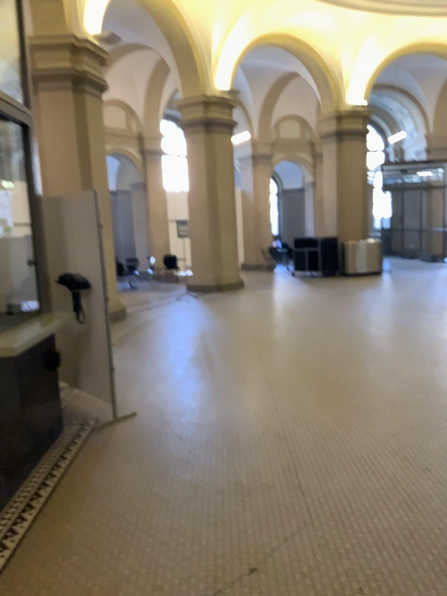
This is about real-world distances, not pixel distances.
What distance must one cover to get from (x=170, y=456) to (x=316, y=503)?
1096 millimetres

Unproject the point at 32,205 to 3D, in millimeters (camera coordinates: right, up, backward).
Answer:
(-1659, 756, -4375)

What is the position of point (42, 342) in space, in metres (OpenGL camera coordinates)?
(-1.34, -0.38, -3.72)

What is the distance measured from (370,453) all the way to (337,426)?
0.47 m

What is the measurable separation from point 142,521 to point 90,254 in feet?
7.24

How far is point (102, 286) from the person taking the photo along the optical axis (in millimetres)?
4262

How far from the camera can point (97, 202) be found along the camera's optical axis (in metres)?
4.12

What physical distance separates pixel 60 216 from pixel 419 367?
374 centimetres

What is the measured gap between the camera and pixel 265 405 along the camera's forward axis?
4.27 metres

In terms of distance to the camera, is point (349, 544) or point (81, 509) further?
point (81, 509)

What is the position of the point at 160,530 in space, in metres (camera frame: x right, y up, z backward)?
(-0.32, -1.24, -2.60)

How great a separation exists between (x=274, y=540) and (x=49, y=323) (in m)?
2.25

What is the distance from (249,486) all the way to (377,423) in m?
1.30

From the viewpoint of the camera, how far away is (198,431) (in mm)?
3832

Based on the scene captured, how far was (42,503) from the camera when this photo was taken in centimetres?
293

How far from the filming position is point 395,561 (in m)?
2.30

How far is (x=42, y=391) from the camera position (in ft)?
12.1

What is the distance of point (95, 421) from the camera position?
411cm

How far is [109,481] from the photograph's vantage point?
10.2 feet
